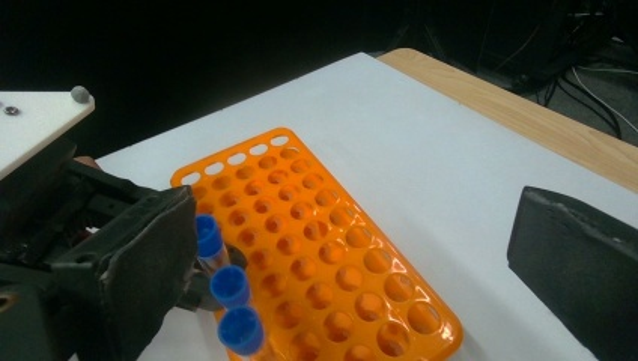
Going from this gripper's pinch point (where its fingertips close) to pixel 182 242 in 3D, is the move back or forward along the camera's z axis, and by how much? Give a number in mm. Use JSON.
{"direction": "back", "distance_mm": 32}

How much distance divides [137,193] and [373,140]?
0.861ft

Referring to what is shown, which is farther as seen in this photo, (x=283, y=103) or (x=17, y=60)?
(x=17, y=60)

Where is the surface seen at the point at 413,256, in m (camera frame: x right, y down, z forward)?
(0.079, 0.064, 0.273)

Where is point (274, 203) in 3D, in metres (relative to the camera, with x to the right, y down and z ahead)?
(-0.036, 0.019, 0.266)

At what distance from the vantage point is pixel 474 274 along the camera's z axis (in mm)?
256

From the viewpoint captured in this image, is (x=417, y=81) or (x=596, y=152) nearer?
(x=596, y=152)

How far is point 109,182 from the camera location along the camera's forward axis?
0.601 ft

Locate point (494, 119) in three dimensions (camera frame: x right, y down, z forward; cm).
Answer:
(22.6, -7.7, 41.7)

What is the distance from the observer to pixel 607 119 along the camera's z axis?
4.237 feet

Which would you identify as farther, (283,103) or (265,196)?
(283,103)

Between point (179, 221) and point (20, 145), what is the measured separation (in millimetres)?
90

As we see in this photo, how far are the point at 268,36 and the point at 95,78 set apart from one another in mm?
550

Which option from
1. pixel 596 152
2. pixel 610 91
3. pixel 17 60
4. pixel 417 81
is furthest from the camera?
pixel 610 91

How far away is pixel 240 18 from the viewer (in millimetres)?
1032

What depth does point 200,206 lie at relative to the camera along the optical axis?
0.271 m

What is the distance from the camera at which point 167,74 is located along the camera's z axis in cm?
98.6

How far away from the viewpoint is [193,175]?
0.306 metres

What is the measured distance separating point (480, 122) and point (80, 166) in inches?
15.25

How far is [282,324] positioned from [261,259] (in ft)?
0.165

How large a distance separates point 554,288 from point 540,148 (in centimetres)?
33.1

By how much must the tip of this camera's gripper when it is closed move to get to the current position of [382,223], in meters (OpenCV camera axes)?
(0.050, 0.033, 0.187)

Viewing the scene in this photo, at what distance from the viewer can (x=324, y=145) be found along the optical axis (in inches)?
15.17

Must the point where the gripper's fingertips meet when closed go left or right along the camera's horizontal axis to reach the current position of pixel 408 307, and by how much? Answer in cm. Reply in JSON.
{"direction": "right", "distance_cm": 4.5}

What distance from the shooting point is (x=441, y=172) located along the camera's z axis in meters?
0.336

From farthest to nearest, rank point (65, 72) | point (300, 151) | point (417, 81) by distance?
point (65, 72) → point (417, 81) → point (300, 151)

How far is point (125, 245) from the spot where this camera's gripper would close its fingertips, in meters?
0.069
